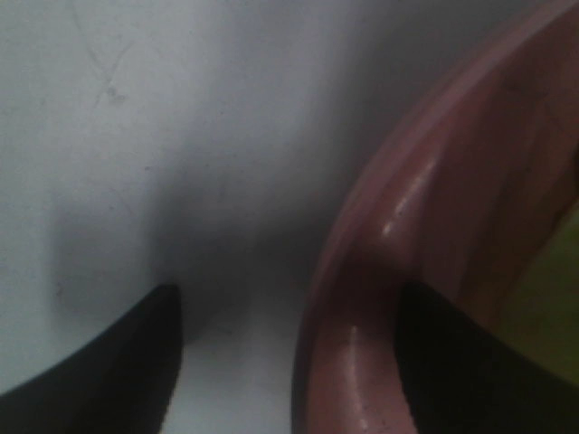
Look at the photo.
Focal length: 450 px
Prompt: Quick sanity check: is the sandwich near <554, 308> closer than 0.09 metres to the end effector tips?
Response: yes

